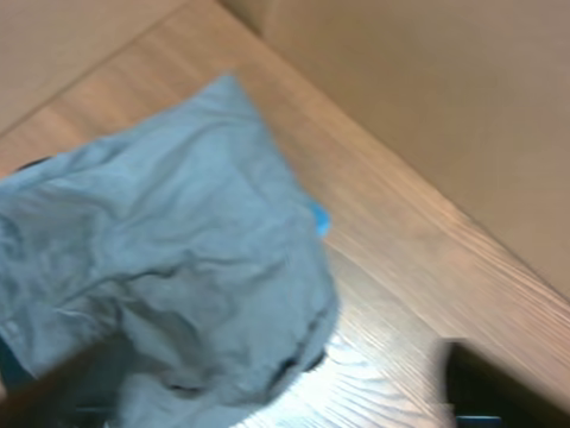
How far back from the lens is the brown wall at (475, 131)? 44.2cm
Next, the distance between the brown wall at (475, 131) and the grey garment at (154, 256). 37.3cm
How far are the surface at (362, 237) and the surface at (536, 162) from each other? 21.5cm
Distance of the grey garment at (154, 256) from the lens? 32.3cm
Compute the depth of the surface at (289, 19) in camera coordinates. 51.0cm
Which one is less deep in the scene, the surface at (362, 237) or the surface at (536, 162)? The surface at (536, 162)
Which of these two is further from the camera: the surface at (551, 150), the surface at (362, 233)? The surface at (362, 233)
